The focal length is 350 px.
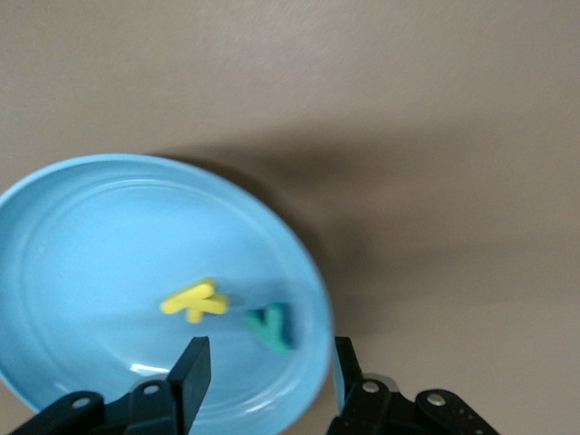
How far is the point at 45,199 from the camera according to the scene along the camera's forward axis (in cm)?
18.0

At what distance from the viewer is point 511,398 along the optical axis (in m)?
0.234

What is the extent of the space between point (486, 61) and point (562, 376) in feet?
0.672

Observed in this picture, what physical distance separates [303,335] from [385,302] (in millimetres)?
53

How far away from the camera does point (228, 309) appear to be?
21.0 centimetres

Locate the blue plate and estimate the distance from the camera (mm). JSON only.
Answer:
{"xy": [91, 227], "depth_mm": 194}

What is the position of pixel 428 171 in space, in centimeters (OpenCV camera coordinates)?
(7.0, -2.6, 18.2)

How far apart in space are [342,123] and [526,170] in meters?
0.099

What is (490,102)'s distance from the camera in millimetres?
170

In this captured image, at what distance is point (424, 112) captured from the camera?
17.2 cm

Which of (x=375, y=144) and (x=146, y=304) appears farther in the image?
(x=146, y=304)

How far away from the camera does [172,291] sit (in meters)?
0.208

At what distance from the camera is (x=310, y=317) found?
0.627 ft

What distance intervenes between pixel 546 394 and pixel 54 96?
34.4 cm

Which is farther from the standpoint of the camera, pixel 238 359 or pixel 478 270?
pixel 238 359

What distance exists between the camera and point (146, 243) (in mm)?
197

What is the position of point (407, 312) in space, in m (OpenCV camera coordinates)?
(0.069, 0.055, 0.212)
